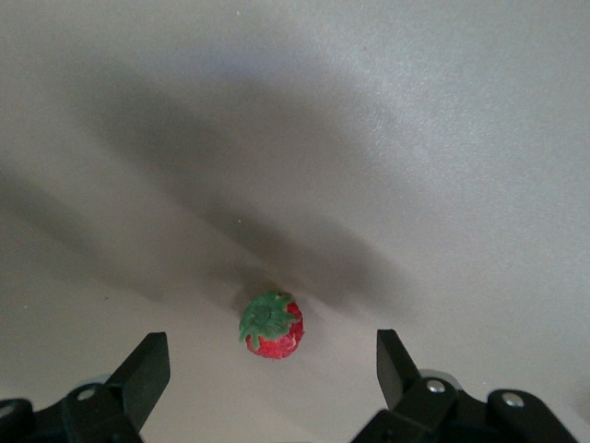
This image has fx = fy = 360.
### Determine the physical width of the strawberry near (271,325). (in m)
Looks like 0.03 m.

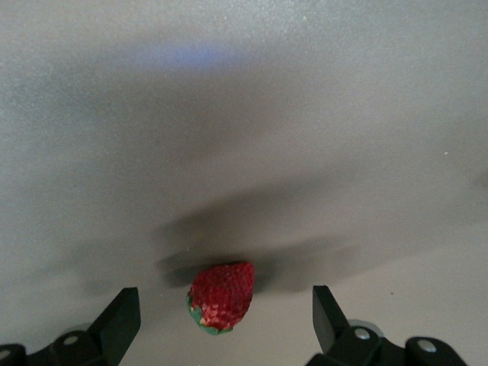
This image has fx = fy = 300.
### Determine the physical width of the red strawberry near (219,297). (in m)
Looks like 0.03 m.

